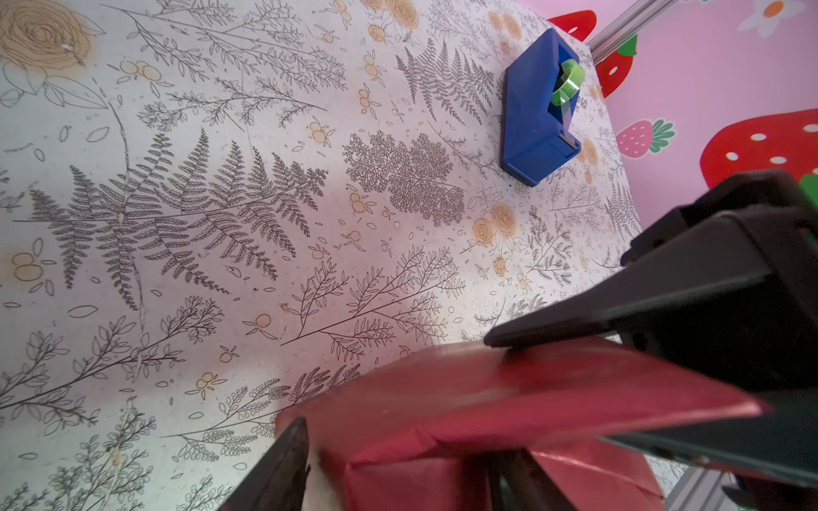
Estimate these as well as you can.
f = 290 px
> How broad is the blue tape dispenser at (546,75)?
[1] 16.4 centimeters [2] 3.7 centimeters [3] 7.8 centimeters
3
